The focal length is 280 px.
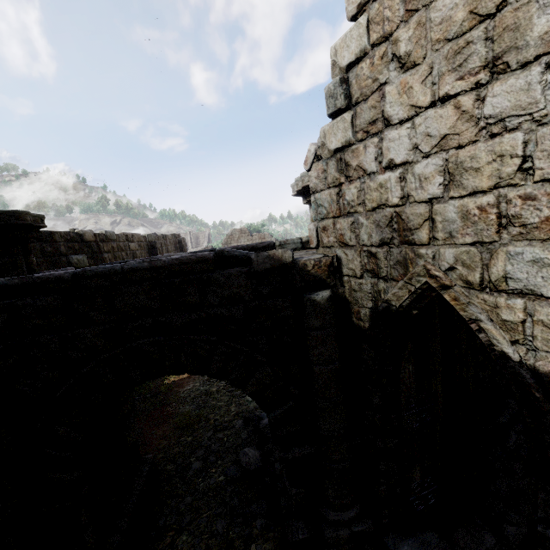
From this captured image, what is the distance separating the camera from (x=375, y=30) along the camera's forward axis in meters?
2.84

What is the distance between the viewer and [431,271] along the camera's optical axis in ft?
8.84

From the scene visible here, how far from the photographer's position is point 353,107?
3.26 m

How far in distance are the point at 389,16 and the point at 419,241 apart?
221cm

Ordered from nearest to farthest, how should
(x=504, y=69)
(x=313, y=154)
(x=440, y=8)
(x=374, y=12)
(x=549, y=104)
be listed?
(x=549, y=104) < (x=504, y=69) < (x=440, y=8) < (x=374, y=12) < (x=313, y=154)

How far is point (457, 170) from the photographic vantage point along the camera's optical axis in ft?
7.85

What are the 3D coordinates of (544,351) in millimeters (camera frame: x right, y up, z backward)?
(2044, -577, -2086)

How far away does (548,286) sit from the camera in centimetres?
200

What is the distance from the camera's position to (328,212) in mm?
4004

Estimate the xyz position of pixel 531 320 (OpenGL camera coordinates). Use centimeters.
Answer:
(198, -35, -212)

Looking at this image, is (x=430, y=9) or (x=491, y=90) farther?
(x=430, y=9)

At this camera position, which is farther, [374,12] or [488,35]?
[374,12]

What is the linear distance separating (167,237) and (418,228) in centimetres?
1756

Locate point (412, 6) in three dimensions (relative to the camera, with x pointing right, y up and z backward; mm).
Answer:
(1236, 2422, -2480)

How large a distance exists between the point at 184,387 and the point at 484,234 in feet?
37.6

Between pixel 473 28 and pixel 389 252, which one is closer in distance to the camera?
pixel 473 28

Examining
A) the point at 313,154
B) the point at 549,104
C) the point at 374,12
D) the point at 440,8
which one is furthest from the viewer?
the point at 313,154

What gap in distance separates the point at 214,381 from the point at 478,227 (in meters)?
10.8

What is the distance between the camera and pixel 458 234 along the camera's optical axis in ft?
8.14

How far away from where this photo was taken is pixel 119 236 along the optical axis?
1176cm

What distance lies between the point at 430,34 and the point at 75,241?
33.4 feet

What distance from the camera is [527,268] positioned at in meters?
2.09

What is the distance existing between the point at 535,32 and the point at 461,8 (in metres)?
0.65
